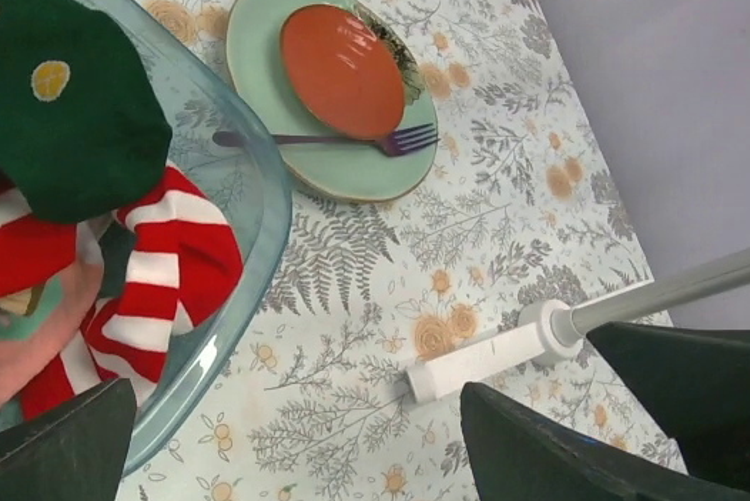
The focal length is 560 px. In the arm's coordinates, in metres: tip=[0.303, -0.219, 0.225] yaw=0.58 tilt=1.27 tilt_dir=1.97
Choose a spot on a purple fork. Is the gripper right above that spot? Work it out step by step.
Purple fork: pixel (402, 142)
Going straight down, the gripper lands at: (157, 447)
Offset right in the picture ≈ 0.200 m
Offset up in the picture ≈ 0.276 m
Picture right, in the arm's axes = (cos(yaw), sin(yaw)) = (cos(0.58), sin(0.58)) = (0.836, 0.548)
Picture up, in the arm's axes = (-sin(yaw), cos(yaw)) = (-0.548, 0.836)
Move = offset right · picture right + offset up · picture up = 0.200 · (0.836, 0.548) + 0.276 · (-0.548, 0.836) = (0.016, 0.340) m
New position = tip + move = (0.303, -0.219) + (0.016, 0.340) = (0.319, 0.121) m
Length of the move = √(0.016² + 0.340²) = 0.340 m
Lined up (within 0.02 m)? 0.340 ≥ 0.02, so no
